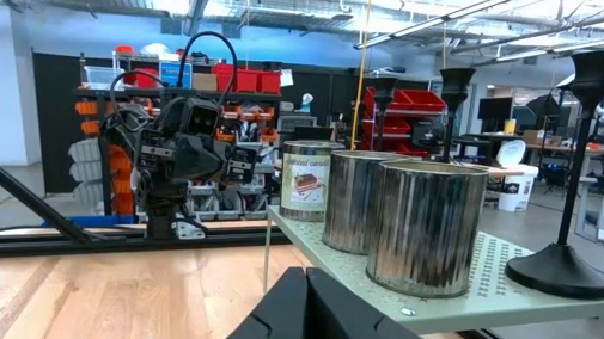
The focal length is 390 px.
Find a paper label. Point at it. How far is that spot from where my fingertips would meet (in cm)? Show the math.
Where the fingertips would meet: pixel (301, 281), depth ≈ 10.9 cm
Paper label: pixel (305, 167), depth ≈ 43.6 cm
Forward = object depth - fingertip depth = 43.6 - 10.9 = 32.7 cm
Right of the fingertips ≈ 3.6 cm
Down from the fingertips ≈ -7.3 cm
Straight-line distance = sqrt(forward^2 + right^2 + down^2) = sqrt(32.7^2 + 3.6^2 + (-7.3)^2) = 33.7 cm
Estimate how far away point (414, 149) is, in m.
5.023
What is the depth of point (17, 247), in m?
0.680
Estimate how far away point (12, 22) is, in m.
4.358
